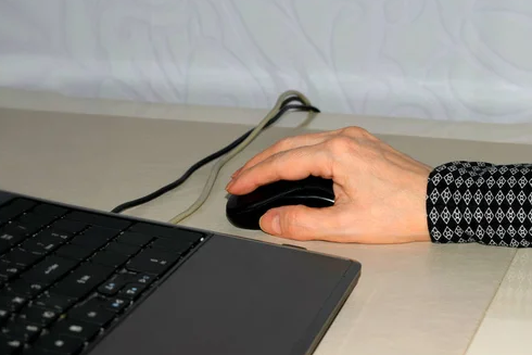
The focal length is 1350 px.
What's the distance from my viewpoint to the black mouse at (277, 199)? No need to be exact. 114 centimetres.
